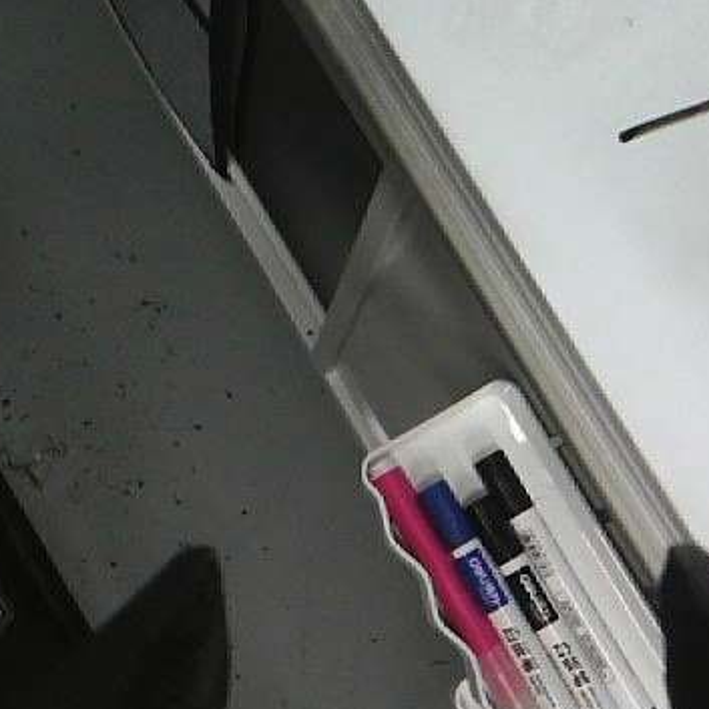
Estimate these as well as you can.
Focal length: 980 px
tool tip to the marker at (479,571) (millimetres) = 332
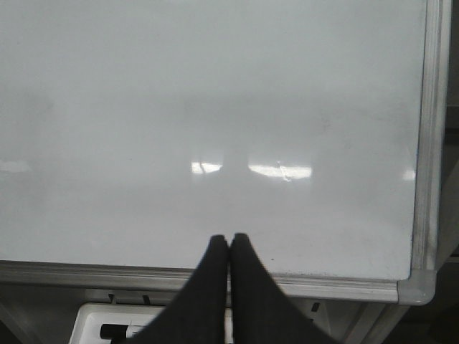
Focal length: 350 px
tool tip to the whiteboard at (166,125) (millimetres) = 195
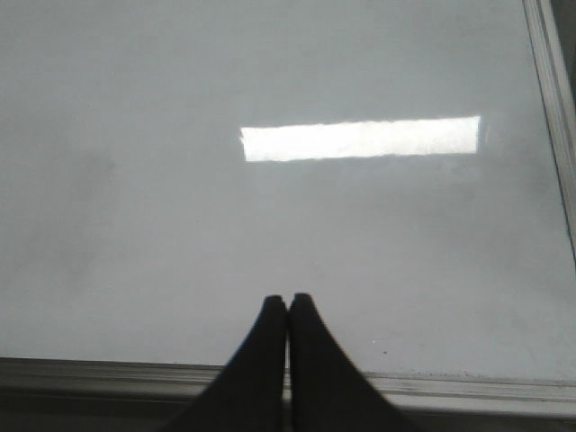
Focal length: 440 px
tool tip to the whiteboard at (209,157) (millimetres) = 221
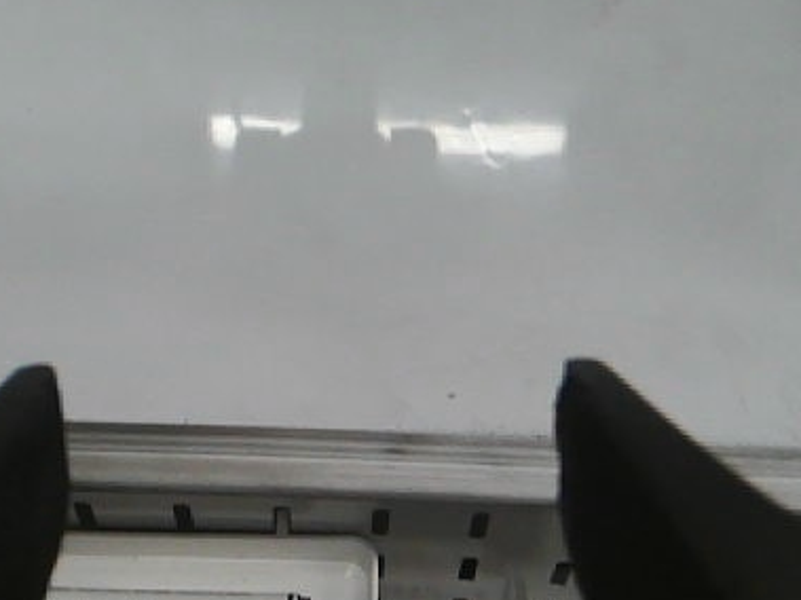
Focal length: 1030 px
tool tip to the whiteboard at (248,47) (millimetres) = 186
